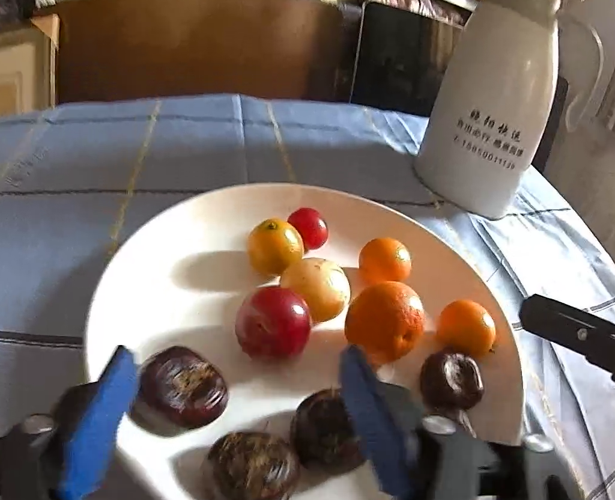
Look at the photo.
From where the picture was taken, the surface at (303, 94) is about 107.9 cm away.
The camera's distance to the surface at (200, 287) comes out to 22.7 cm.
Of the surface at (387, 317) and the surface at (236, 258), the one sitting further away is the surface at (236, 258).
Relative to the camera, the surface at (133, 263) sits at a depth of 19.9 cm.
